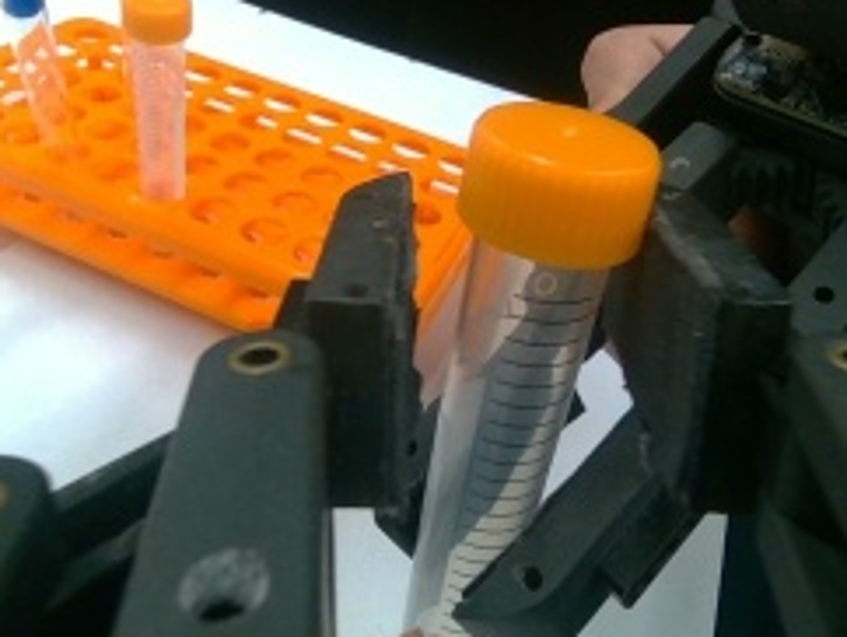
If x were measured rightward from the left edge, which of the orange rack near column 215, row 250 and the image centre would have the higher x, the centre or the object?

The centre

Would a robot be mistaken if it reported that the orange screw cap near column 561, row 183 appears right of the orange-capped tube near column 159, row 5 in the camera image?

No

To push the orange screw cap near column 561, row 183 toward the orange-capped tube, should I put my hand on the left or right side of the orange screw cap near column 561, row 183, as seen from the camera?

Right

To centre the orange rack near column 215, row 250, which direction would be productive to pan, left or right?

Left

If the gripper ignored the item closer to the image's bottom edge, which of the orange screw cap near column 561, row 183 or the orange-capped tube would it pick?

The orange-capped tube

